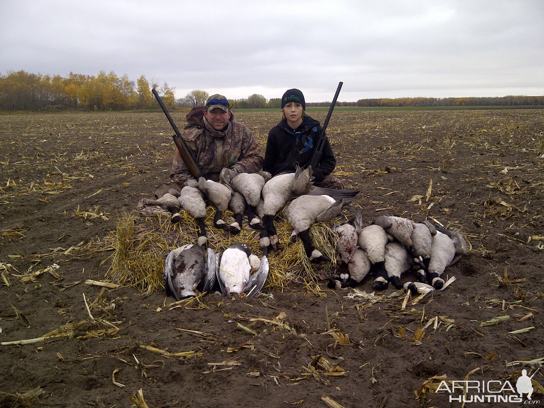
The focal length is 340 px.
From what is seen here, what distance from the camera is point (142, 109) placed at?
58312 mm

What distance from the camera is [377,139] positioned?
1342 cm

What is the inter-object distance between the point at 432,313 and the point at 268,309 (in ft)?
5.12

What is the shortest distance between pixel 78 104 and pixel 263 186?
7288 cm

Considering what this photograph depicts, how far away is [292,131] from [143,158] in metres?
7.17

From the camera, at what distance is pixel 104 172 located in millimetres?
9094

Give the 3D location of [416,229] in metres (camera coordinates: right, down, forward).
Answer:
(1.81, 0.32, 4.32)

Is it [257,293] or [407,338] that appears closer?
[407,338]

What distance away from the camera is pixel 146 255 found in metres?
3.98

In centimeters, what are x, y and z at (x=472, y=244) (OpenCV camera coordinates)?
(272, 55, 469)

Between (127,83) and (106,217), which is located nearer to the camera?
(106,217)

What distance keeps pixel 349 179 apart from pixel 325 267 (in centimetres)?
413

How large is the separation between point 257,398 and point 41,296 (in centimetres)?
272

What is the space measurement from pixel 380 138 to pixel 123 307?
39.6ft

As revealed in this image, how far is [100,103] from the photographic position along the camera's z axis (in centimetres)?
6694

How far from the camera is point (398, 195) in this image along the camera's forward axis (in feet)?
21.6

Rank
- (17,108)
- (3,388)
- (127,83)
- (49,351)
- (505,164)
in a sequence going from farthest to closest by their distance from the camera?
(127,83) > (17,108) > (505,164) > (49,351) > (3,388)

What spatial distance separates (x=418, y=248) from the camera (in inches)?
161

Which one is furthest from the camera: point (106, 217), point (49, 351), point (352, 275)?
point (106, 217)

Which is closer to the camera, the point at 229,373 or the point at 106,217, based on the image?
the point at 229,373

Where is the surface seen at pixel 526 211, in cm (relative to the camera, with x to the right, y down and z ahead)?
(399, 12, 541)

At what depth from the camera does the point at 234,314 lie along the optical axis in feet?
10.8

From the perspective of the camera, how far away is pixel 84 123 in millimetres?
21828
